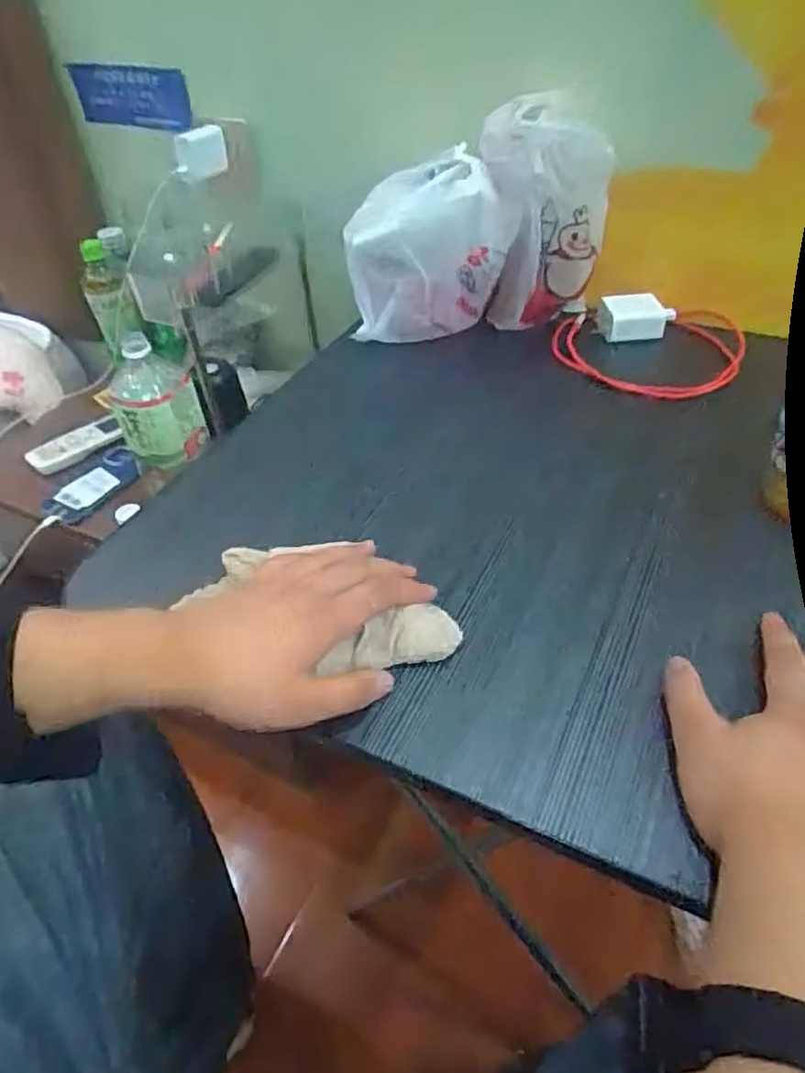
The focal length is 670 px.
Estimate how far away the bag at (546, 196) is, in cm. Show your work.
Edges: (540, 92), (547, 321)
True span ≈ 22.5 cm
Apparent span = √((547 − 540)² + (321 − 92)²) = 229 px
Depth = focal length × true span ÷ apparent span = 670 × 22.5 ÷ 229 = 65.8 cm
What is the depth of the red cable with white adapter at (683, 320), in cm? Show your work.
Edges: (551, 354), (745, 354)
True span ≈ 19.3 cm
Apparent span = 745 − 551 = 194 px
Depth = focal length × true span ÷ apparent span = 670 × 19.3 ÷ 194 = 66.7 cm
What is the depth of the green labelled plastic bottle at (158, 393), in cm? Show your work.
Edges: (126, 335), (182, 464)
True span ≈ 15.9 cm
Apparent span = √((182 − 126)² + (464 − 335)²) = 141 px
Depth = focal length × true span ÷ apparent span = 670 × 15.9 ÷ 141 = 75.6 cm
